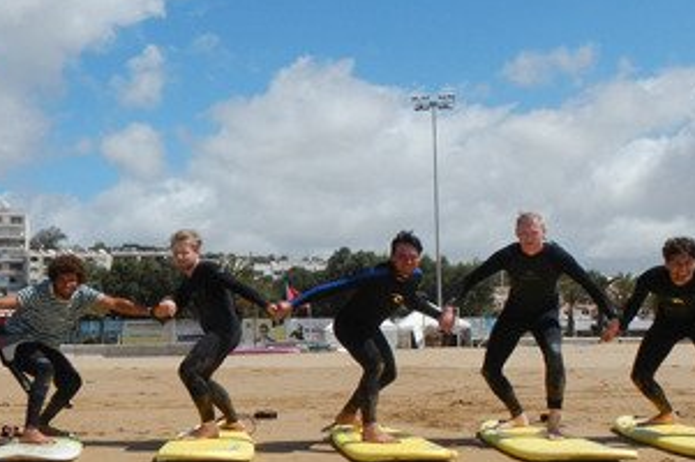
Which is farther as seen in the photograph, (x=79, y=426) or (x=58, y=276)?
(x=79, y=426)

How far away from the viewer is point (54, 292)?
25.3ft

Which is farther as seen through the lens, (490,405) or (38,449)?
(490,405)

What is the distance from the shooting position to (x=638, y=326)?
257 feet

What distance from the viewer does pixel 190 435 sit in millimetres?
7346

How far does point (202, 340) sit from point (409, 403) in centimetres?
654

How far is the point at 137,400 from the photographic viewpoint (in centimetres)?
1354

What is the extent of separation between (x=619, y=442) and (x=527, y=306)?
1.56 meters

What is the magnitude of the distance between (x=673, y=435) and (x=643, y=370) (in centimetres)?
100

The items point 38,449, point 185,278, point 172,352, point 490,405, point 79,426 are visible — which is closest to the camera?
point 38,449

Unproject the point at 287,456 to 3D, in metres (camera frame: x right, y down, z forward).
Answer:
(-0.52, 1.94, 7.04)

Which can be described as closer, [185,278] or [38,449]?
[38,449]

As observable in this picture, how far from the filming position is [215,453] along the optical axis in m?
6.42

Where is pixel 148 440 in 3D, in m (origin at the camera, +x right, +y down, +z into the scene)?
(-1.97, 2.07, 8.05)

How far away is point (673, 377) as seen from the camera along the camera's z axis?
730 inches

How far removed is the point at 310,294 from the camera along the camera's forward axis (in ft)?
27.3

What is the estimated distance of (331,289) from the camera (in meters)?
8.00

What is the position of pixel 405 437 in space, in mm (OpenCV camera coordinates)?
(511, 1856, 7410)

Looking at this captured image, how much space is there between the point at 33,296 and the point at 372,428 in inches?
135

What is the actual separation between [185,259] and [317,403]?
19.4ft

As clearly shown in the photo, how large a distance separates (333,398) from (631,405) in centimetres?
464

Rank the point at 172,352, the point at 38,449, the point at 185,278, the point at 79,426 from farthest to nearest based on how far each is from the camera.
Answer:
the point at 172,352 → the point at 79,426 → the point at 185,278 → the point at 38,449

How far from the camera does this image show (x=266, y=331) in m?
51.2
